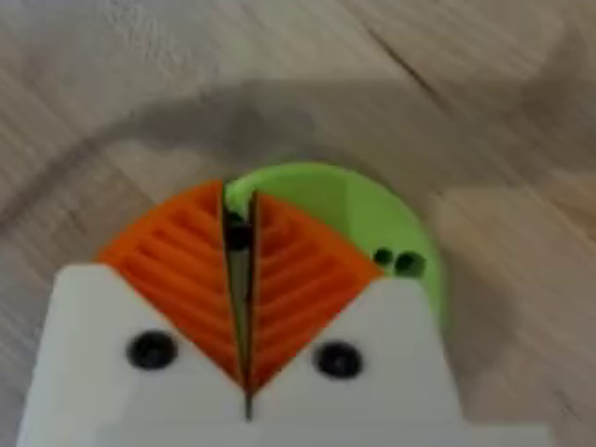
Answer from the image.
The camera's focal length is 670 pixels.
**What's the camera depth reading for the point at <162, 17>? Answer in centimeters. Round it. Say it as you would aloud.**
twenty-two centimetres

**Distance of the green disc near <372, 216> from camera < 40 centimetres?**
yep

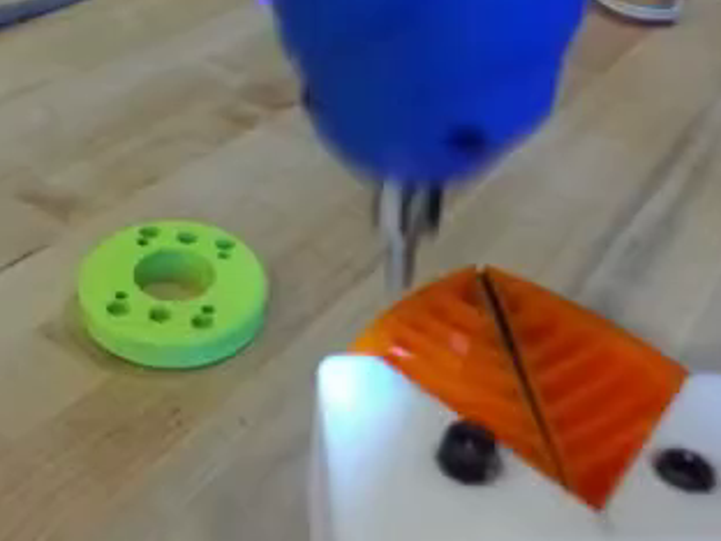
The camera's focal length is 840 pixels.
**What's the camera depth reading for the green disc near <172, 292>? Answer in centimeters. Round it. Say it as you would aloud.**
forty-one centimetres

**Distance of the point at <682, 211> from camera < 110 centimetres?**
yep

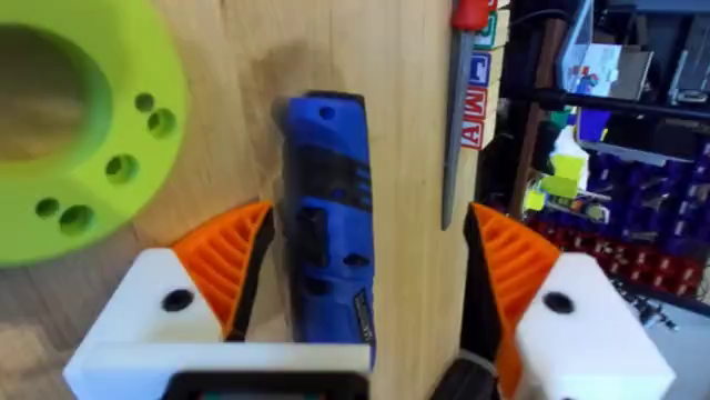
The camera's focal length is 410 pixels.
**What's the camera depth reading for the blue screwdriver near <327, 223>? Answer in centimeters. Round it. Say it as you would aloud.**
twenty-one centimetres

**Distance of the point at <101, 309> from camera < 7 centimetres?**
nope

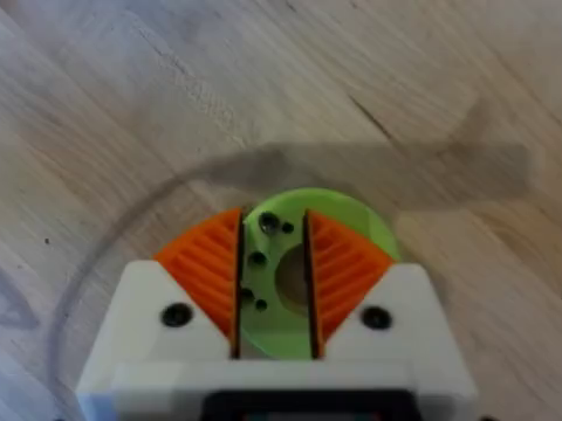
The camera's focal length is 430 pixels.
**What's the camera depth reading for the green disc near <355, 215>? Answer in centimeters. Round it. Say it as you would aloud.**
twenty centimetres

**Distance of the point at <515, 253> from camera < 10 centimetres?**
nope

